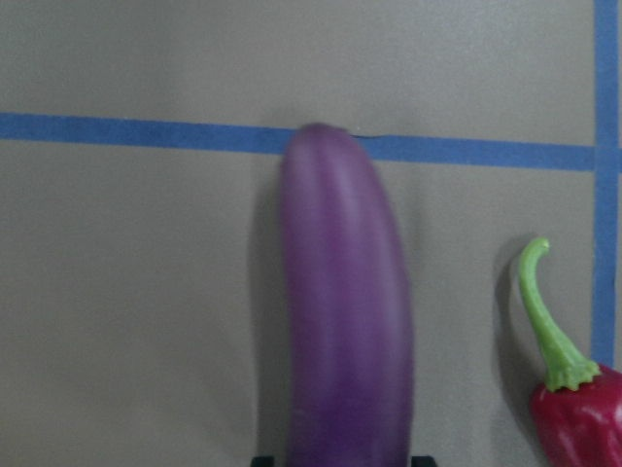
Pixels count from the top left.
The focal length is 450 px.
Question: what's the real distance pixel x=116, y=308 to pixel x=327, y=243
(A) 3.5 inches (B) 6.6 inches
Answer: A

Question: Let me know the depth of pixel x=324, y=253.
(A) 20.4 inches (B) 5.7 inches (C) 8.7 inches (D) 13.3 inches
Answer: B

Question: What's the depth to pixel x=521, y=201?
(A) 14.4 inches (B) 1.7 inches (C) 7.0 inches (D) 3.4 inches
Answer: C

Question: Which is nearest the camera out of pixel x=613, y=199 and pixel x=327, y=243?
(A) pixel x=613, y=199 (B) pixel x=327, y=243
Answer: B

